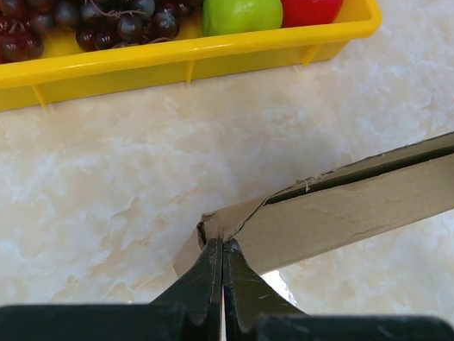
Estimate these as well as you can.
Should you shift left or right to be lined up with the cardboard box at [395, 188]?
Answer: That's right.
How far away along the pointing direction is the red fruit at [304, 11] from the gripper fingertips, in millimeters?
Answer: Around 251 millimeters to go.
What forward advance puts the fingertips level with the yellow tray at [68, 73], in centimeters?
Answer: Approx. 14.1 centimeters.
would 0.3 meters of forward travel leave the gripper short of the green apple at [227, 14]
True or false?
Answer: False.
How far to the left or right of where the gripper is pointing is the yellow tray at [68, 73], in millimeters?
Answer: Around 111 millimeters left.
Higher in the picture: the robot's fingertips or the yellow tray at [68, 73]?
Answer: In the picture, the yellow tray at [68, 73] appears higher than the robot's fingertips.
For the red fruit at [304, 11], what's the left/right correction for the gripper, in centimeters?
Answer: From here, 7.3 centimeters right.
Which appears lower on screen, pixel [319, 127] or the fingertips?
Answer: In the picture, the fingertips appear lower than pixel [319, 127].
